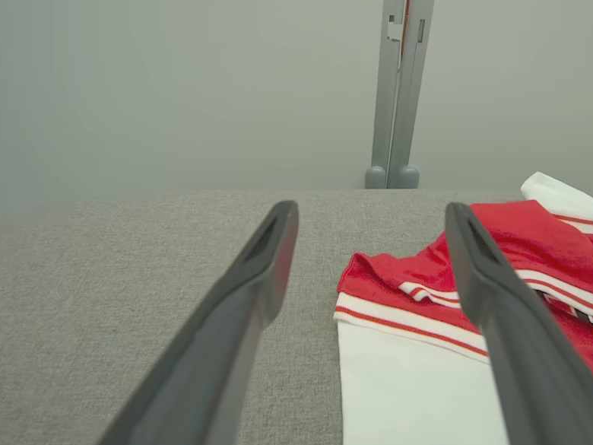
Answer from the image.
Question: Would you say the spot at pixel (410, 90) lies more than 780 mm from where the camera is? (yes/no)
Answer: No

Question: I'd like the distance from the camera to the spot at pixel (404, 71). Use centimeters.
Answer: 57.6

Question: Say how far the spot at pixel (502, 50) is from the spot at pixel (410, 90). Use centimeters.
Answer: 16.3

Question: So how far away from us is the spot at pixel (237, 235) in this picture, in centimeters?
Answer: 32.3

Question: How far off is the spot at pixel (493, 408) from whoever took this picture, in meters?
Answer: 0.182

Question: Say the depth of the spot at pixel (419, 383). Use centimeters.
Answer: 19.8

